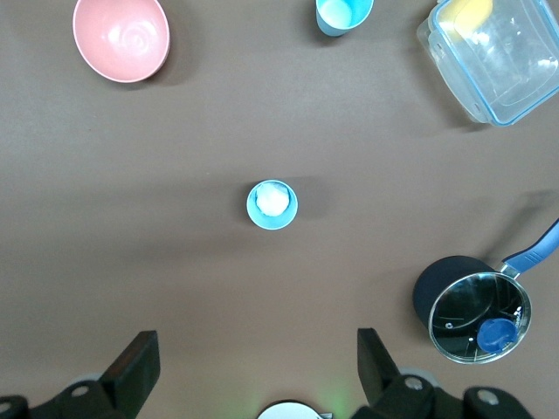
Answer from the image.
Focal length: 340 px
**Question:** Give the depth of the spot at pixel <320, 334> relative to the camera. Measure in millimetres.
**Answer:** Somewhere near 661 millimetres.

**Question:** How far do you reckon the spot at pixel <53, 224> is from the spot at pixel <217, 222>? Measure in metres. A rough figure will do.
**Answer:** 0.29 metres or so.

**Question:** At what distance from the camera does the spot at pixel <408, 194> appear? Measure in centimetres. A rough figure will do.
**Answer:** 59 centimetres.

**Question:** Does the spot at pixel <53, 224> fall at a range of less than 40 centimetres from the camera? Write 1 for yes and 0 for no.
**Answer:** 0

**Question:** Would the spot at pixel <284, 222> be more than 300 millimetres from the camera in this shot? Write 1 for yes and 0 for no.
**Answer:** 1

